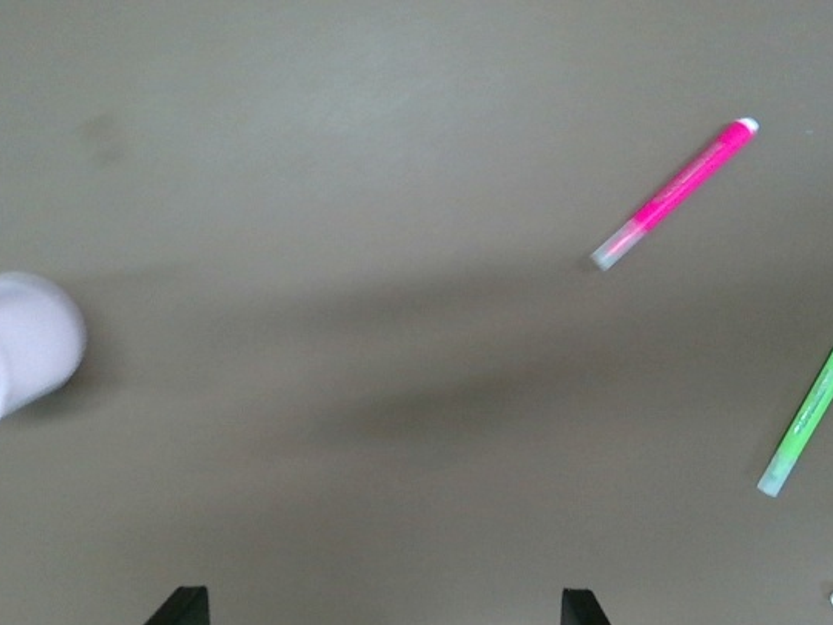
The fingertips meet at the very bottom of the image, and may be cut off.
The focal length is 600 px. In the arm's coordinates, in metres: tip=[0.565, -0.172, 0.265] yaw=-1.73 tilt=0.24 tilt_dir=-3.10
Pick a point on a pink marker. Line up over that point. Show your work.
Pink marker: at (744, 130)
Spot straight below the gripper: (390, 339)
Error right in the image ≈ 0.238 m
Error up in the image ≈ 0.137 m
Image right, in the arm's axes = (cos(yaw), sin(yaw)) = (cos(-1.73), sin(-1.73)) = (-0.159, -0.987)
Image up, in the arm's axes = (-sin(yaw), cos(yaw)) = (0.987, -0.159)
Move = error right × image right + error up × image up = 0.238 × (-0.159, -0.987) + 0.137 × (0.987, -0.159) = (0.097, -0.257) m
New position = tip + move = (0.565, -0.172) + (0.097, -0.257) = (0.662, -0.429) m
Distance to move = √(0.097² + (-0.257)²) = 0.275 m
Lined up to begin with (within 0.02 m)? 0.275 ≥ 0.02, so no
